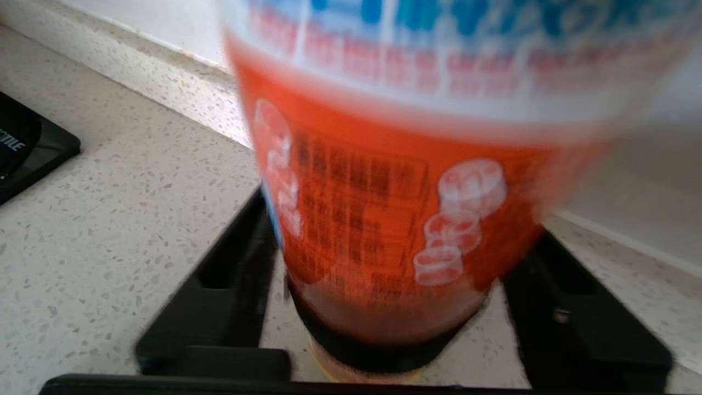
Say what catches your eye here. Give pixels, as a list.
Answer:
- bottle (395, 181)

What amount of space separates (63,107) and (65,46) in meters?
0.063

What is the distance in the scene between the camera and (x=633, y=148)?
12.0 cm

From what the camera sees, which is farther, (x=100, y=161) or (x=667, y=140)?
(x=100, y=161)

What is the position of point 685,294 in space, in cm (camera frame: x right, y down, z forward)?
(13.5, 3.8, 14.3)

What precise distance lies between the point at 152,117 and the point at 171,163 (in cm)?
5.1

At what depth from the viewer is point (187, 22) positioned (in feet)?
0.675

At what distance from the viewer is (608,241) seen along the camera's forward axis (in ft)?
0.479

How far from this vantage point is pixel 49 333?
0.161 m

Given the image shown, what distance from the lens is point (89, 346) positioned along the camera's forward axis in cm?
15.8

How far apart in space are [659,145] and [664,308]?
8.0cm

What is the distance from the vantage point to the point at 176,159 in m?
0.230

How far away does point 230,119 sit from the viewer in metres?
0.227

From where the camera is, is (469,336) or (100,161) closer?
(469,336)

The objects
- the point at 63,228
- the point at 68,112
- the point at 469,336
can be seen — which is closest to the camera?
the point at 469,336

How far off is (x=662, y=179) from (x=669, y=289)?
0.180ft

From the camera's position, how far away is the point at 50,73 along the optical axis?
27.8 cm

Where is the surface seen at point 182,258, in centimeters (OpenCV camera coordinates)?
(-8.9, 3.0, 18.7)
